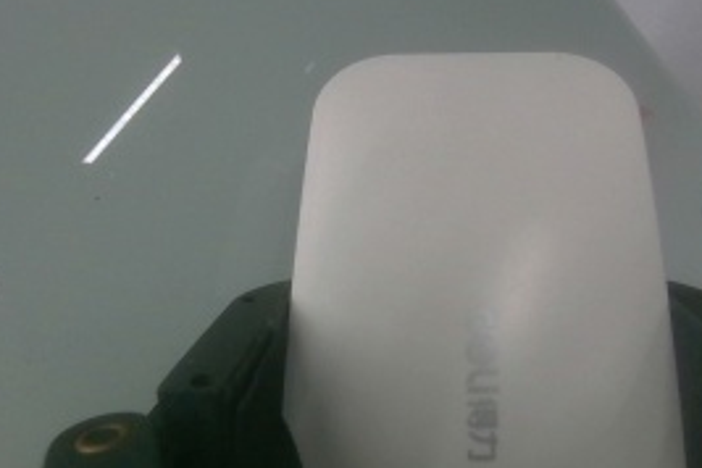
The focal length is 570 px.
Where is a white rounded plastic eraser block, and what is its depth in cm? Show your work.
Position in the image: (482, 400)
Edge pixels: (293, 327), (669, 327)
Size in the image = 669 − 293 = 376 px
True size ≈ 5.2 cm
Depth = focal length × true size / size in the image = 570 × 5.2 / 376 = 7.9 cm
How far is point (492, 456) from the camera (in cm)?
7.1
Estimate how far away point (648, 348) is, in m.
0.077
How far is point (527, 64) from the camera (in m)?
0.091
